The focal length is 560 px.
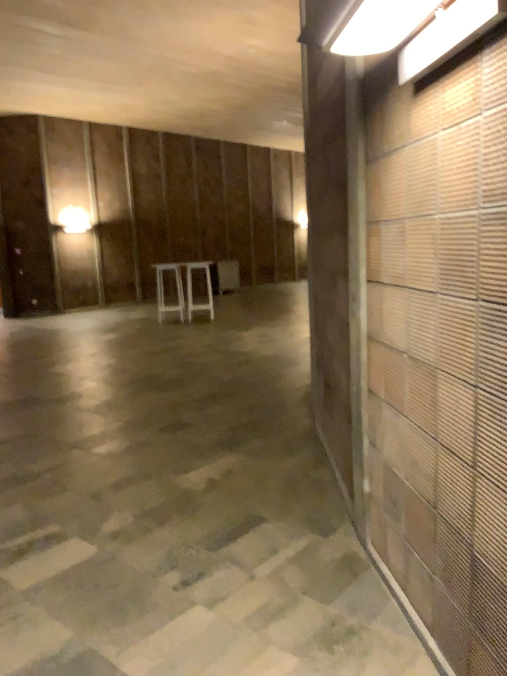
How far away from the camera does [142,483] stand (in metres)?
3.68

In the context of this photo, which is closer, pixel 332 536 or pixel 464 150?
pixel 464 150

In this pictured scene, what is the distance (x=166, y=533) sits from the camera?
119 inches

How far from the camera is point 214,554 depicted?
9.17 feet

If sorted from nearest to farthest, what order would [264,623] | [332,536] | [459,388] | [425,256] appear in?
[459,388] → [425,256] → [264,623] → [332,536]

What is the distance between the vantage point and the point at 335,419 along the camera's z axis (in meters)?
3.47

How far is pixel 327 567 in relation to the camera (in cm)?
263

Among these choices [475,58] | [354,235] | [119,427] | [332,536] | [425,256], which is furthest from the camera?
[119,427]

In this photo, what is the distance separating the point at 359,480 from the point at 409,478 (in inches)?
27.9

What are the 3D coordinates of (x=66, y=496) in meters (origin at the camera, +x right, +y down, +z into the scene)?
(-1.18, 1.01, 3.54)

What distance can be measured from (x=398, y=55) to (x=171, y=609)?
7.52ft

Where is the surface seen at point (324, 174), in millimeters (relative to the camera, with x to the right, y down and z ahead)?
(466, -1073, 3746)

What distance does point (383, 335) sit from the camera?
2375mm

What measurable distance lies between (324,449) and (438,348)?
2.32 meters

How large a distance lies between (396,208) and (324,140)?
174cm

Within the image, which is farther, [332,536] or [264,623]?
[332,536]

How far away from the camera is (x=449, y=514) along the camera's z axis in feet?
6.07

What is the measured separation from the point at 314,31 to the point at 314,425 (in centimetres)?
320

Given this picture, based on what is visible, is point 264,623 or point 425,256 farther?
point 264,623

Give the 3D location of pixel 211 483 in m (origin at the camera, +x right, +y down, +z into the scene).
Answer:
(-0.28, 0.95, 3.63)

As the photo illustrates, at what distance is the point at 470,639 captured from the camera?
5.77 feet

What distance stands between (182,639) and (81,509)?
1.37 m

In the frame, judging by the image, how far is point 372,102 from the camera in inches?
91.2
